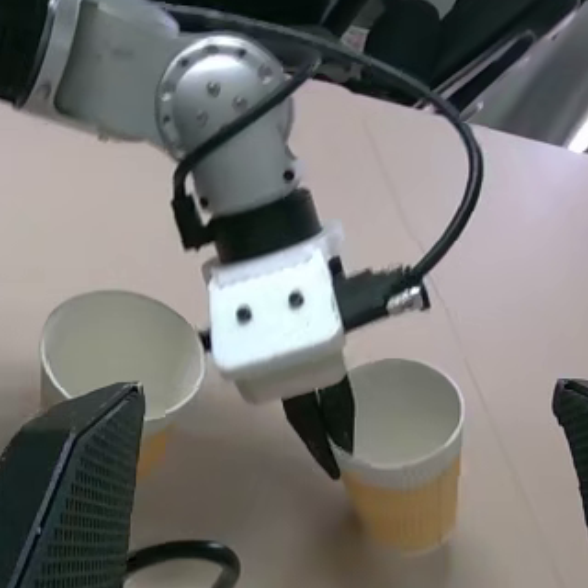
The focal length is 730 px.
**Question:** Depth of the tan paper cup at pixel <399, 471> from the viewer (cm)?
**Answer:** 34.3cm

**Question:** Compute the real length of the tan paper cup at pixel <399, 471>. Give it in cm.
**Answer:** 10.1cm

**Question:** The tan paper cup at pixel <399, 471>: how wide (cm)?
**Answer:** 6.1cm

